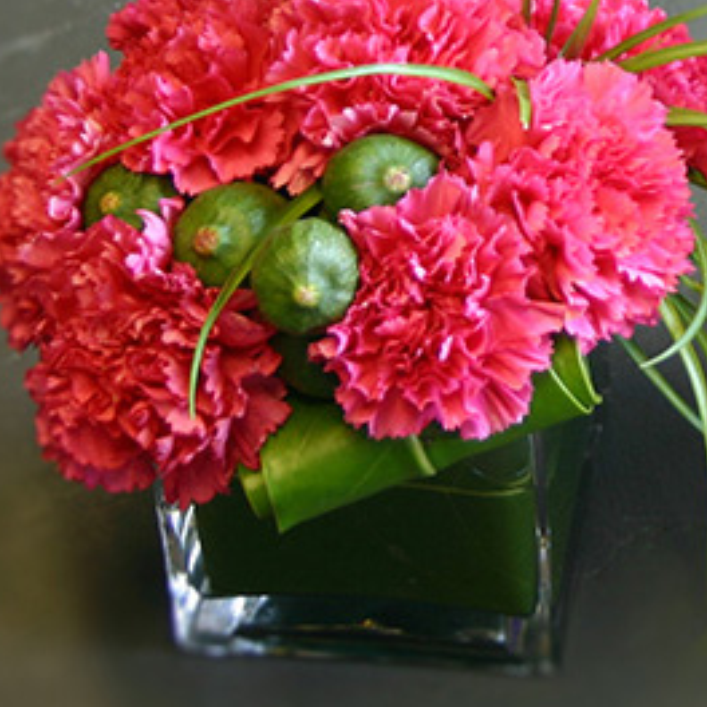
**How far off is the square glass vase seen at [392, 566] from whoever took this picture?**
110.0cm

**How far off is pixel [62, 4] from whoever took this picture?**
132.4cm

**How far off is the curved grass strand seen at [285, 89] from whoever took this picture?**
103.6cm

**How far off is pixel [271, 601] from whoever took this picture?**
114.2cm

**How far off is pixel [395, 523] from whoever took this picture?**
108.7cm

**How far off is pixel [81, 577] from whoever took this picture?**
115.8cm

